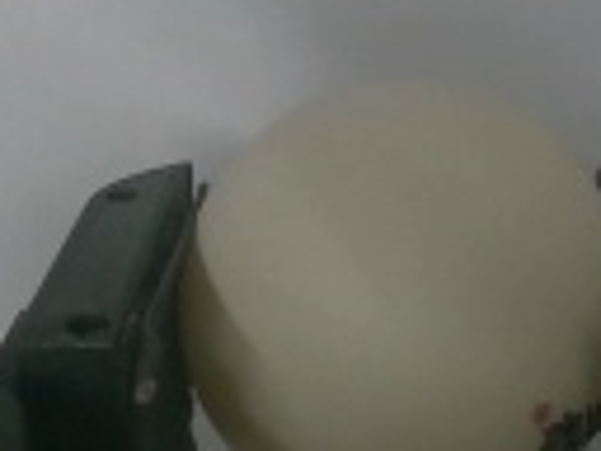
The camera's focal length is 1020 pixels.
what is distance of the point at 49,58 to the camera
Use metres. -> 0.128 metres
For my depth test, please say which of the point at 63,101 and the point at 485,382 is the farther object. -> The point at 63,101
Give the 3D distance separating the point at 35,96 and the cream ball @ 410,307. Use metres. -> 0.075 metres
